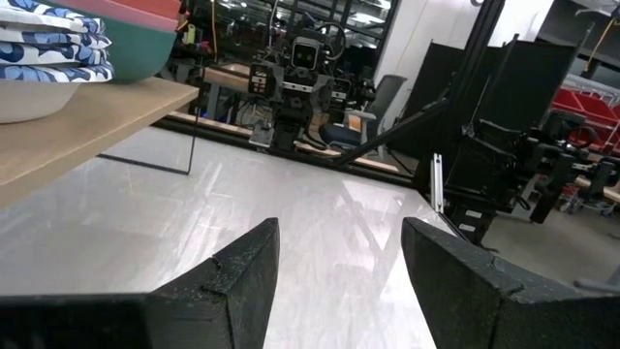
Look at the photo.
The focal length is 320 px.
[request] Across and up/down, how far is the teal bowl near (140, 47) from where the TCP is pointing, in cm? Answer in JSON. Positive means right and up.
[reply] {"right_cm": -20.1, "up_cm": 7.3}
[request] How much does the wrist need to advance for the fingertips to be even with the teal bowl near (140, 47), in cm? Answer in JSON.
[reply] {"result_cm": 27.4}
